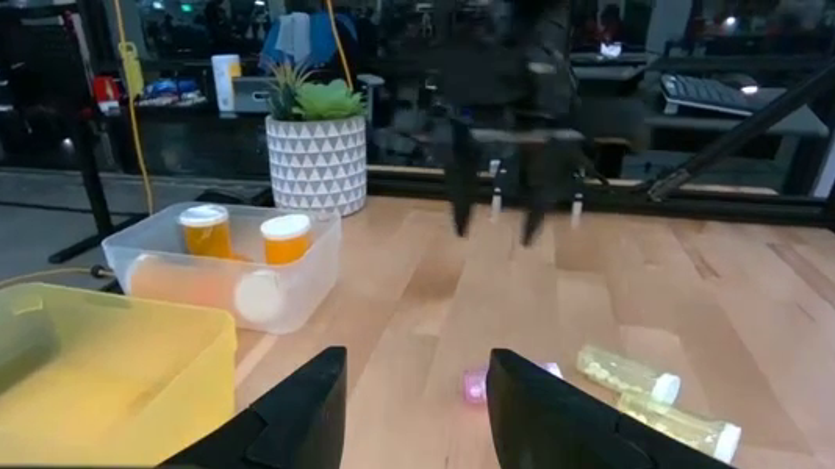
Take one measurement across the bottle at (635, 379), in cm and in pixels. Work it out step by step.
Real size ≈ 6.8 cm
Endpoints: (577, 359), (675, 393)
Apparent size = √((675 - 577)² + (393 - 359)²) = 104 px
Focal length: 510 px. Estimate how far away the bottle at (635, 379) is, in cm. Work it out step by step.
Depth = focal length × real size / apparent size = 510 × 6.8 / 104 = 33.3 cm
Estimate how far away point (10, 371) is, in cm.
36.0
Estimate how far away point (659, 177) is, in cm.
69.1
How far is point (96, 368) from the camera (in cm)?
37.9
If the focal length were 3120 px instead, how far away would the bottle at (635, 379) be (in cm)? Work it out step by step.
Depth = focal length × real size / apparent size = 3120 × 6.8 / 104 = 204.0 cm
